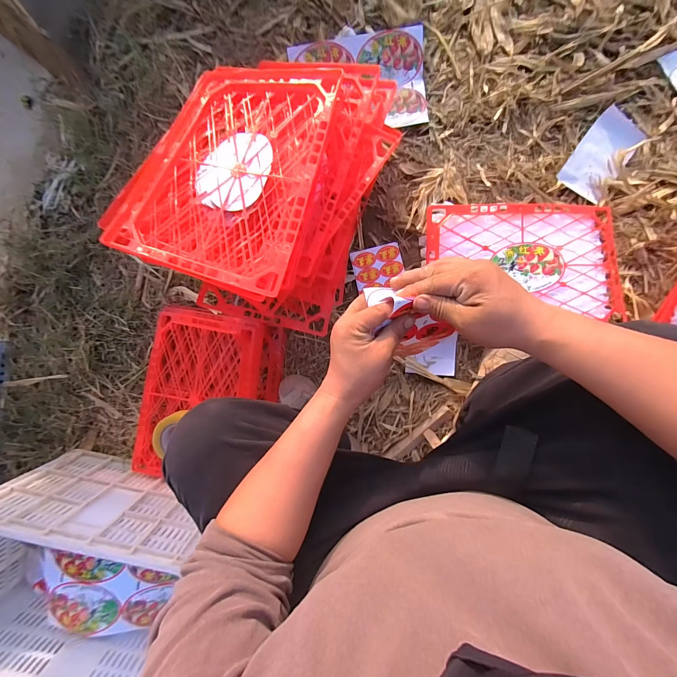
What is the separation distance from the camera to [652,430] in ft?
0.92

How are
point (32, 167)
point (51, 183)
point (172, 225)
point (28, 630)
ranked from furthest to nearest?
point (32, 167), point (51, 183), point (28, 630), point (172, 225)

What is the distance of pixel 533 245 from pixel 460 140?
0.31m

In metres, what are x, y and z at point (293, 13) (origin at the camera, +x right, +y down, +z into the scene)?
(-0.117, -0.844, 0.818)

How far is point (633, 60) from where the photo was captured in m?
0.71

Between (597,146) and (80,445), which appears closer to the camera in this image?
(597,146)

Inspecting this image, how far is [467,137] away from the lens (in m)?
0.76

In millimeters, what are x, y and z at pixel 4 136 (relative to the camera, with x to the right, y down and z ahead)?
(-1013, -614, 957)

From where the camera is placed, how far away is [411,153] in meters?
0.78

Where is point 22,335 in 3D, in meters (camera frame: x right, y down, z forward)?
(-0.858, -0.008, 0.858)

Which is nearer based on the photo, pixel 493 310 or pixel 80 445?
pixel 493 310

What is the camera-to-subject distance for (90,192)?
82.4 centimetres

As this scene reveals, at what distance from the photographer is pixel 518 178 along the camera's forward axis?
0.74m

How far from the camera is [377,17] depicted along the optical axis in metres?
0.81

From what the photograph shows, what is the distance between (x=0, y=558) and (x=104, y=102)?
1.09m

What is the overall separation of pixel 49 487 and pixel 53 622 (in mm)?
278

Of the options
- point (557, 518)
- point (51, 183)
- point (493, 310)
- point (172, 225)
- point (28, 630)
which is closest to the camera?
point (493, 310)

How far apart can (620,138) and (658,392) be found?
2.498 ft

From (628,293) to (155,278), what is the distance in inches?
44.66

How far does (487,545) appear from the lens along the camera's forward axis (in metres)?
0.25

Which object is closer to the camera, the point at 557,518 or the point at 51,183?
the point at 557,518

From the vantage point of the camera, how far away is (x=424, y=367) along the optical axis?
77.9 centimetres

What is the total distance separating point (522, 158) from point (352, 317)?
71.3 centimetres
